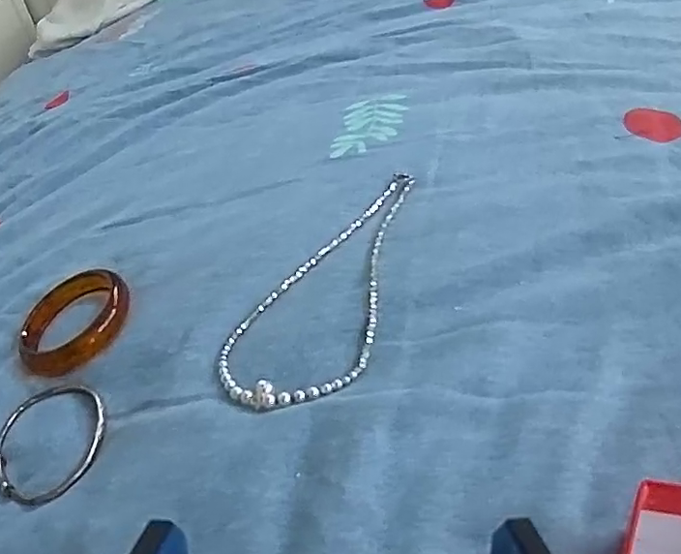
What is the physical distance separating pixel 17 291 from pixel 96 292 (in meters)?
0.09

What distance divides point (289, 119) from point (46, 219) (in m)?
0.21

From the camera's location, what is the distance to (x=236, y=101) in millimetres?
529

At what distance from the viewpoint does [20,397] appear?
0.29m

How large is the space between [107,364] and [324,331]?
116mm

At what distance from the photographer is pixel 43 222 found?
44.6cm

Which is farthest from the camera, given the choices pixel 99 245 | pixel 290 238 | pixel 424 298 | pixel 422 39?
pixel 422 39

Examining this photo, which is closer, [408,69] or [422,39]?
[408,69]

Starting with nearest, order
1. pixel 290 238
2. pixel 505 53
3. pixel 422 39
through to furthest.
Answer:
1. pixel 290 238
2. pixel 505 53
3. pixel 422 39

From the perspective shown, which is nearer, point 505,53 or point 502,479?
point 502,479

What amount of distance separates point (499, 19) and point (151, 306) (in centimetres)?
46.2

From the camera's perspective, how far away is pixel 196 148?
464 mm

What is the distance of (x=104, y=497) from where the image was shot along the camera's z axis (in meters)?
0.22

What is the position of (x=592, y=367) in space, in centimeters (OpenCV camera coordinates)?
(9.9, 3.3, 21.6)

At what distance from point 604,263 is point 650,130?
151 mm

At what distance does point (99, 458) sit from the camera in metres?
0.24

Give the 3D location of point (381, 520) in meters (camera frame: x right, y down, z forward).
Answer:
(0.014, 0.080, 0.185)

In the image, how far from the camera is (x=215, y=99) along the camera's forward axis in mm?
546

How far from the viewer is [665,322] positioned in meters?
0.22

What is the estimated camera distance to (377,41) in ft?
1.88

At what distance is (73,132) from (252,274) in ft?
1.38

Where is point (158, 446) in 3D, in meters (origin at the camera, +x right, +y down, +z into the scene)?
(-0.078, 0.070, 0.236)

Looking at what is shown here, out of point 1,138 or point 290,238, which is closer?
point 290,238
